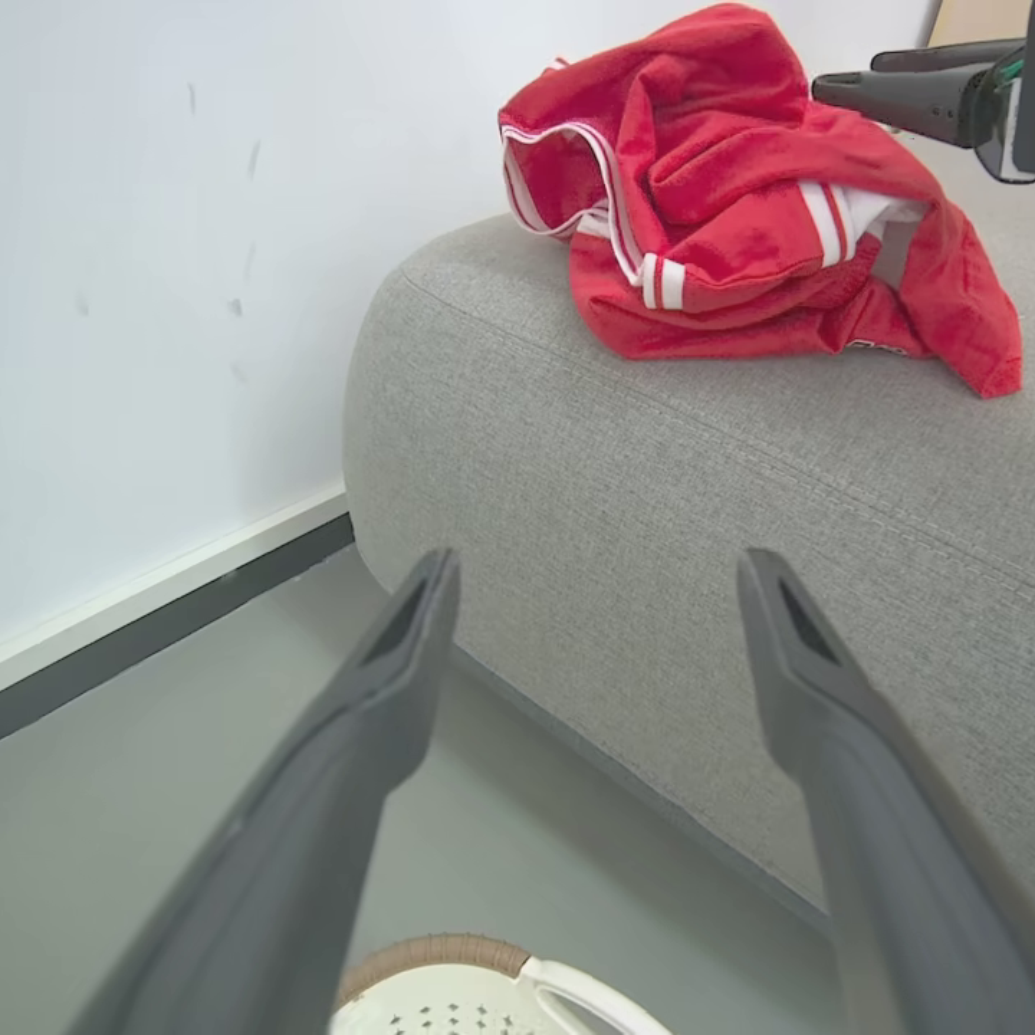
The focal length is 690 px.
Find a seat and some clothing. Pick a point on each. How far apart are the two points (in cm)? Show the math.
Seat: at (896, 575), depth ≈ 28.4 cm
Clothing: at (736, 217), depth ≈ 29.1 cm
Gap in the image plane ≈ 16.4 cm
Depth gap = 29.1 - 28.4 = 0.7 cm
Distance = √(gap in the image plane² + depth gap²) = √(16.4² + 0.7²) = 16.4 cm
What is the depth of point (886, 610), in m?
0.285
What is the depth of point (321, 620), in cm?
58.8
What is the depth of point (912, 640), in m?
0.282
